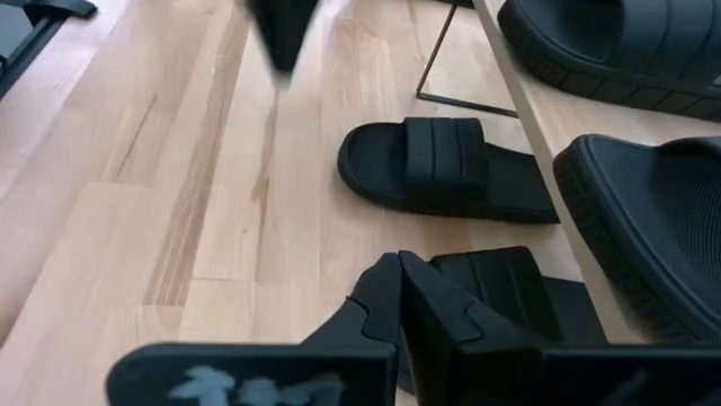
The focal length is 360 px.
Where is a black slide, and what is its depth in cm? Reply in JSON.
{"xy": [421, 165], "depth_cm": 31.4}
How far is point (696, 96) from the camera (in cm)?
23.8
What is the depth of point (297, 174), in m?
0.356
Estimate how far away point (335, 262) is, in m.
0.304
